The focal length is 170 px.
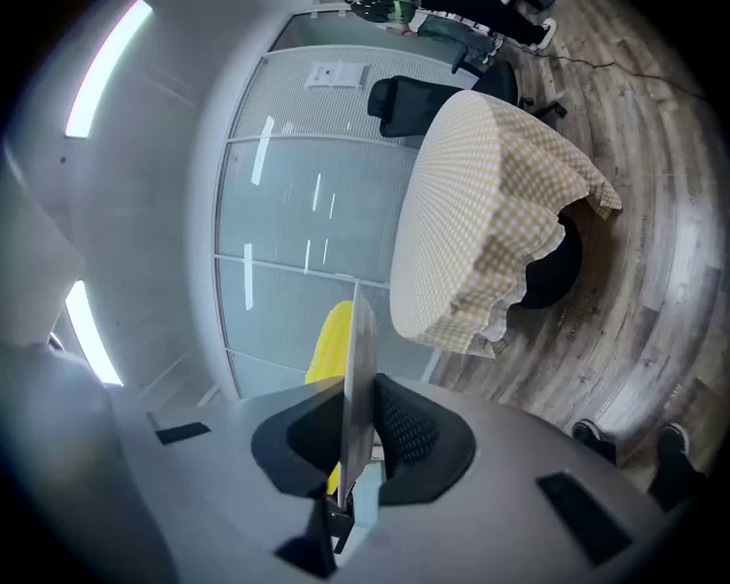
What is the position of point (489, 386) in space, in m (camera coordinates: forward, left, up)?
(0.961, -0.862, -0.653)

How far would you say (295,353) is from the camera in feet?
5.296

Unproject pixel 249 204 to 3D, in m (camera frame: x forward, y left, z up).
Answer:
(1.196, 0.980, 0.737)

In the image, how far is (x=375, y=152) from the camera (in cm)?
107.5

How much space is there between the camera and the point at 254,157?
107.3 cm

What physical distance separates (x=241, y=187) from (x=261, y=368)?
6.140ft

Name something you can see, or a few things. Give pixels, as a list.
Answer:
- plate (357, 364)

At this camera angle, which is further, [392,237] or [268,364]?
[268,364]

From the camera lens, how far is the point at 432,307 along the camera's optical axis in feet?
1.384

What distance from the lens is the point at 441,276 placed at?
396mm

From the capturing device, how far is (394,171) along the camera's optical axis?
111.8 centimetres

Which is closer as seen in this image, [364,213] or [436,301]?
[436,301]

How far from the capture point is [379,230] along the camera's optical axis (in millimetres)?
1256

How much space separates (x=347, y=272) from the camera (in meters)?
1.356

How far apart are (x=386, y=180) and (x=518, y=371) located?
1.544 m

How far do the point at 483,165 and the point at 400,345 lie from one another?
1.489 m

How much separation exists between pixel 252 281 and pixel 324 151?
1.244 meters

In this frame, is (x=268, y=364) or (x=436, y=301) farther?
(x=268, y=364)
